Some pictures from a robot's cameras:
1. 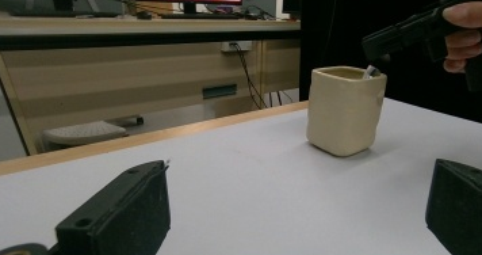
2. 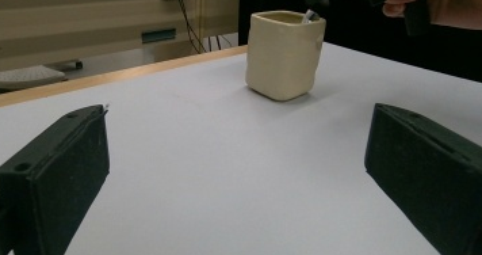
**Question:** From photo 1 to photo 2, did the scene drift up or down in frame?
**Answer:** Up.

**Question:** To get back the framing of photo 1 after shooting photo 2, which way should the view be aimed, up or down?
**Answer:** Up.

